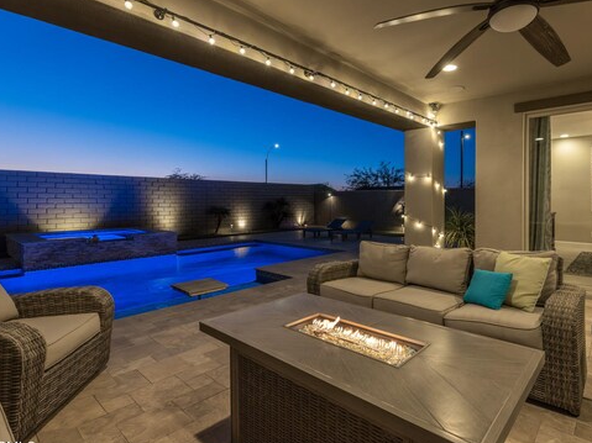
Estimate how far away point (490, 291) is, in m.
2.414
